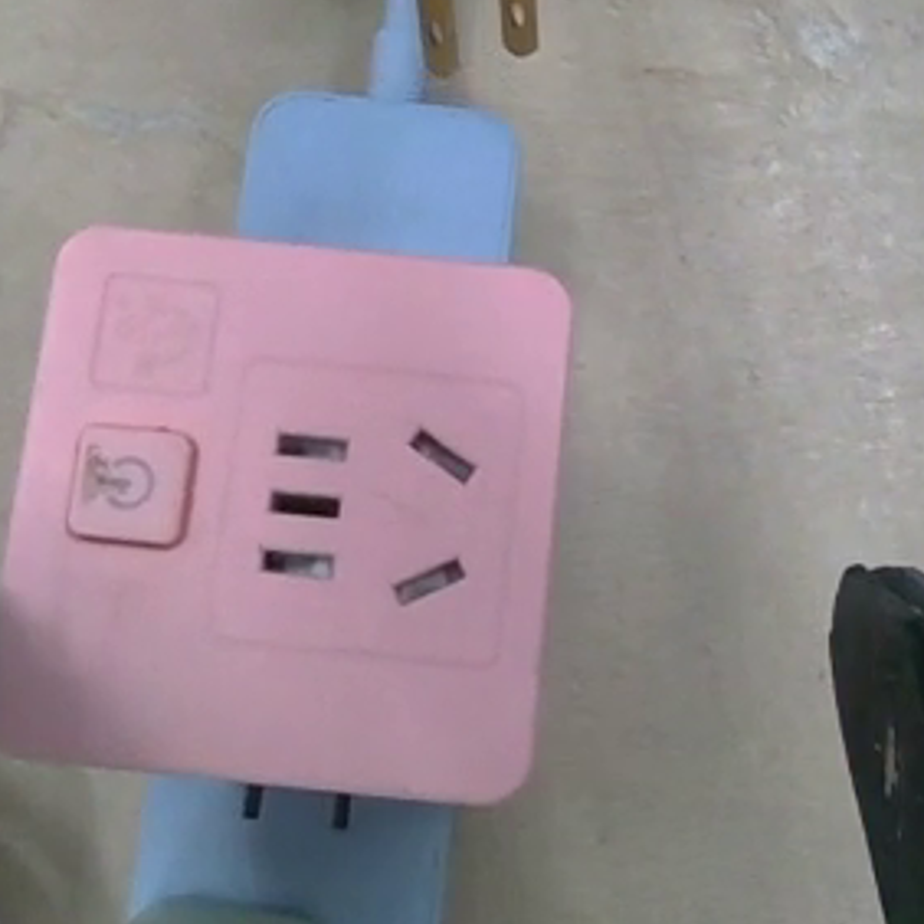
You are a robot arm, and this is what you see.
Q: If someone blew on the pink socket cube at <283, 516> from the side facing the middle of the photo, which way would it drift in the image, left or right?
A: left
Q: To slide the pink socket cube at <283, 516> away from the centre of the photo, which side of it should you push on, left or right?
A: right
